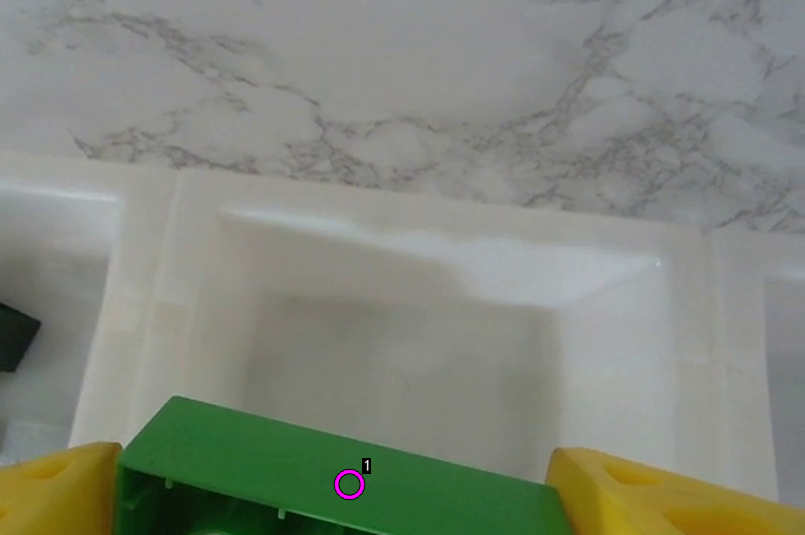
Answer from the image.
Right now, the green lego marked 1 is 11 millimeters from the gripper tips.
